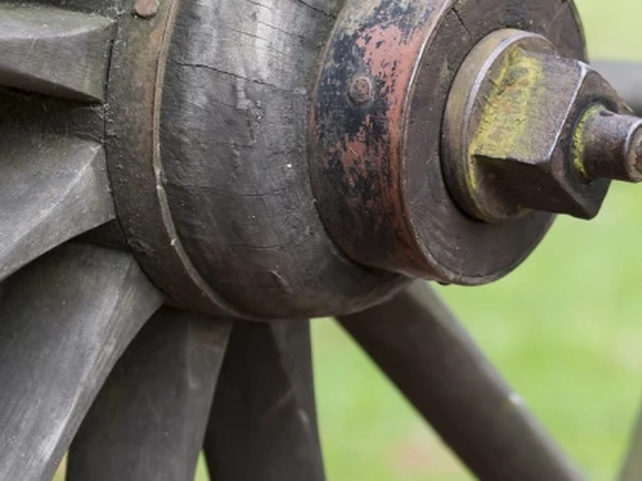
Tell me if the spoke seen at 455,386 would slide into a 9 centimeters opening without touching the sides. yes
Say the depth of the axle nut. 101.0 centimeters
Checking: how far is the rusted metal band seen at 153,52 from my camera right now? 100.7 centimeters
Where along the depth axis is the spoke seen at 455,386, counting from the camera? 123.6 centimeters
